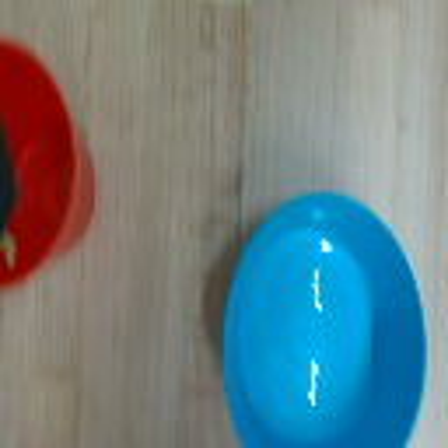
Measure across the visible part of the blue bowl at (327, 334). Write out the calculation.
Physical size ≈ 12.1 cm
Edge pixels: (225, 320), (421, 320)
Size in the image = 421 - 225 = 196 px
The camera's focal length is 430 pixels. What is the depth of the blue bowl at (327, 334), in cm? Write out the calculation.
Distance = focal length * physical size / size in the image = 430 * 12.1 / 196 = 26.5 cm
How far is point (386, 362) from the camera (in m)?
0.279
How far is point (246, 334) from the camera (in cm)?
29.0
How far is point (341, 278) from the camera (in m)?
0.294
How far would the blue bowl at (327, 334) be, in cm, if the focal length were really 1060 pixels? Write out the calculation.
Distance = focal length * physical size / size in the image = 1060 * 12.1 / 196 = 65.4 cm
